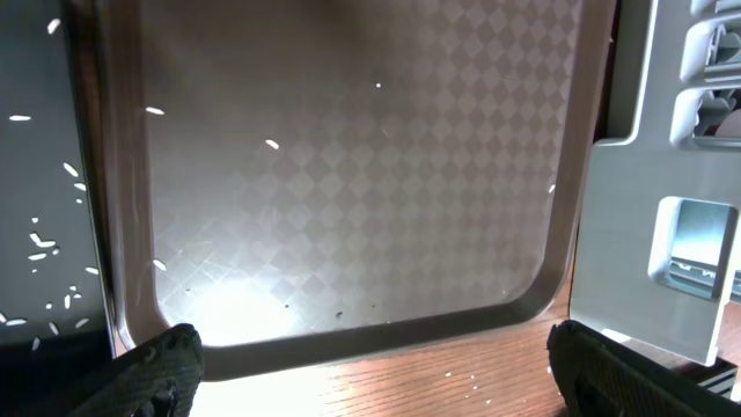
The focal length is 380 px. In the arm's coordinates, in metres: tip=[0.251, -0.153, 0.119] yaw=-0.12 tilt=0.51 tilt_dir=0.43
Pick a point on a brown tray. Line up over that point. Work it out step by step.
Brown tray: pixel (364, 241)
Going straight down, the gripper lands at: (273, 228)
Gap right in the picture ≈ 0.054 m
Gap up in the picture ≈ -0.014 m
Picture right, in the arm's axes = (cos(yaw), sin(yaw)) = (cos(-0.12), sin(-0.12)) = (0.993, -0.120)
Picture up, in the arm's axes = (-sin(yaw), cos(yaw)) = (0.120, 0.993)
Move = gap right × picture right + gap up × picture up = 0.054 × (0.993, -0.120) + (-0.014) × (0.120, 0.993) = (0.052, -0.020) m
New position = tip + move = (0.251, -0.153) + (0.052, -0.020) = (0.303, -0.173) m
Length of the move = √(0.052² + (-0.020)²) = 0.056 m
Already lined up (within 0.02 m)? 0.056 ≥ 0.02, so no
